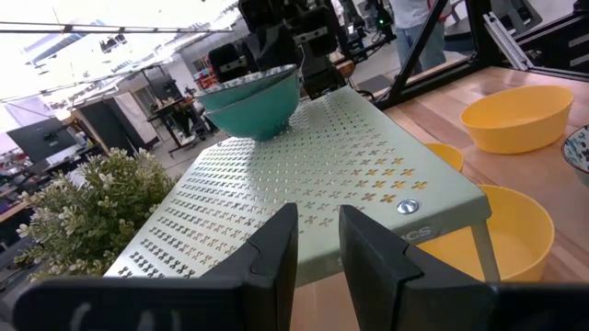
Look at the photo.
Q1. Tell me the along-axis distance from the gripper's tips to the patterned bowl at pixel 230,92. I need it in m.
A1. 0.206m

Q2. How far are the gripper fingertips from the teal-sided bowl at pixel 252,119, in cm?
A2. 21.5cm

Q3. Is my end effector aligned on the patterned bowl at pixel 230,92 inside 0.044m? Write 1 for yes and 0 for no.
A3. 0

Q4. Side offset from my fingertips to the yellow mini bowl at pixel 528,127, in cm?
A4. right by 25.2cm

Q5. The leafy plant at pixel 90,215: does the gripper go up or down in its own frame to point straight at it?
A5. down

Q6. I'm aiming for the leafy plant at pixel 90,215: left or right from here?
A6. left

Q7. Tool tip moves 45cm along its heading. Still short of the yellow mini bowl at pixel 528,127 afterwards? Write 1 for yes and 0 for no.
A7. 0

